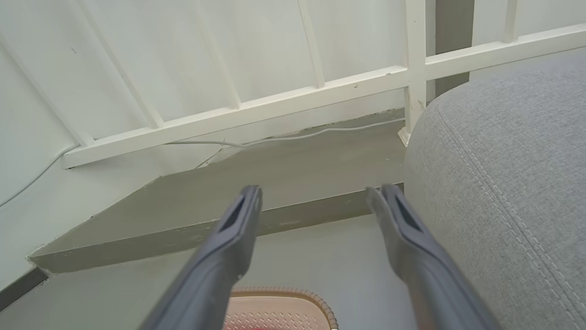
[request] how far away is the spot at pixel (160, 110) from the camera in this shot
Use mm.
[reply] It's about 869 millimeters away.
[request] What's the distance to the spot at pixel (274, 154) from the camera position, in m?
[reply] The spot at pixel (274, 154) sits about 0.829 meters away.
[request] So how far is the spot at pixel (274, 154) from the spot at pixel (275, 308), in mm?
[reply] Roughly 477 millimeters in a straight line.
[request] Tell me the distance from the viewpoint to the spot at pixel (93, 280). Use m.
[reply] Somewhere near 0.729 meters.
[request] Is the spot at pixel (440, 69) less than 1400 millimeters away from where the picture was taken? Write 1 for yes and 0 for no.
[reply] 1
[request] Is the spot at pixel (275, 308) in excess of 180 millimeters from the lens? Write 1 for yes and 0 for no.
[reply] 1
